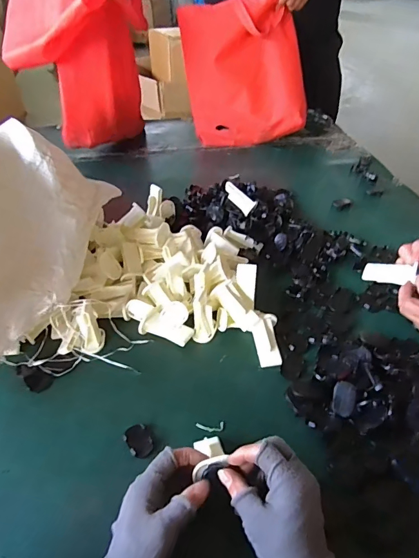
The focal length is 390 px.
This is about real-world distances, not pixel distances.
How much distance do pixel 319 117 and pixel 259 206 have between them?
27.89 inches

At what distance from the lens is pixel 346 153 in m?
1.131

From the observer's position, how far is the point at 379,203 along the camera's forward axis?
0.914m

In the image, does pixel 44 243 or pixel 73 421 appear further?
pixel 44 243

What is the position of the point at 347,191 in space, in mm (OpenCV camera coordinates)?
(349, -221, 996)

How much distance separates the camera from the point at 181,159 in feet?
3.804

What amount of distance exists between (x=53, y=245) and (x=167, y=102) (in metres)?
2.199

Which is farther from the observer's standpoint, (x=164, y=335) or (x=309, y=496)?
(x=164, y=335)

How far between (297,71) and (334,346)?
791 mm

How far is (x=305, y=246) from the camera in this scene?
739 mm

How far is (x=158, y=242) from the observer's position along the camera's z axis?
0.697m

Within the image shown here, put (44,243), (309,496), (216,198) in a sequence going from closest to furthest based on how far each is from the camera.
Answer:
(309,496) < (44,243) < (216,198)

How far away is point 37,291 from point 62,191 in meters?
0.155

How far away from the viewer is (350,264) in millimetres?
716

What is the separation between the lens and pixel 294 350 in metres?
0.572

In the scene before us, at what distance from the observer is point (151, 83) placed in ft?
8.151

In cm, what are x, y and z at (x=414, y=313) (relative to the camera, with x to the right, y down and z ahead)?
(28.2, 4.7, 53.1)

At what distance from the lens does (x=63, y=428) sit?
501 mm

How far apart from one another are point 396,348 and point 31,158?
1.974 ft

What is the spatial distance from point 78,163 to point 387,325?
0.906 m

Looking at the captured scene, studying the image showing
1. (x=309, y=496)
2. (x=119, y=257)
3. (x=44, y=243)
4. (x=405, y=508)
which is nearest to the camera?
(x=309, y=496)

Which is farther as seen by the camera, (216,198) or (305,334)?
(216,198)

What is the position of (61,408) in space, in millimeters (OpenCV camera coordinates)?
(-196, 173, 524)
